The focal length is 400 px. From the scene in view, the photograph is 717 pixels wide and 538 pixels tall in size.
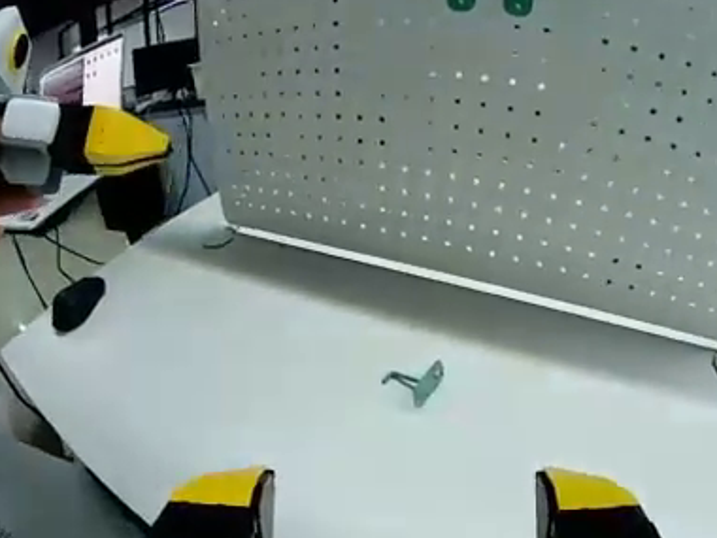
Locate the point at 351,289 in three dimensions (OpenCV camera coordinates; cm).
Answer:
(-0.7, 2.3, 45.0)

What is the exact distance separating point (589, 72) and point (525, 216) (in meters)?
0.16

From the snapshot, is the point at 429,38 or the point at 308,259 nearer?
the point at 429,38

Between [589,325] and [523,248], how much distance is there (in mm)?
112

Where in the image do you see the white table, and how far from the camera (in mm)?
(621, 427), 260 mm

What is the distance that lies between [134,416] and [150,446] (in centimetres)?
4.2

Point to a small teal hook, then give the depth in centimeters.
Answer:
[417, 384], 29.8 centimeters

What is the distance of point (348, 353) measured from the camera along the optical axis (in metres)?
0.37

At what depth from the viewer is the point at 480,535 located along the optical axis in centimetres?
20.9

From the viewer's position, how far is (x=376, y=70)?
14.33 inches

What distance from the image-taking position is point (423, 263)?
0.46 meters

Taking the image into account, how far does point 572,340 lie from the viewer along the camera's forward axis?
0.35 metres

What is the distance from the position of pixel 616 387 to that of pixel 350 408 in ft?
0.79

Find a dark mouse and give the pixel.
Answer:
(76,302)

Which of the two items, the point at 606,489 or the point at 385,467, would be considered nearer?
the point at 606,489

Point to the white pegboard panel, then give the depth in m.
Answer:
(527, 144), 0.330 m

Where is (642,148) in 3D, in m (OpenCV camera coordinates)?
(0.245, -0.111, 0.274)

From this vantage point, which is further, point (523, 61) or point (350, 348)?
point (350, 348)

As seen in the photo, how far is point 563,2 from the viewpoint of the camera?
0.25m

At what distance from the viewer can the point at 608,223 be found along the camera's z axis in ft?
1.06

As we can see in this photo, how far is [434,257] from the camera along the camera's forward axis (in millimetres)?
444
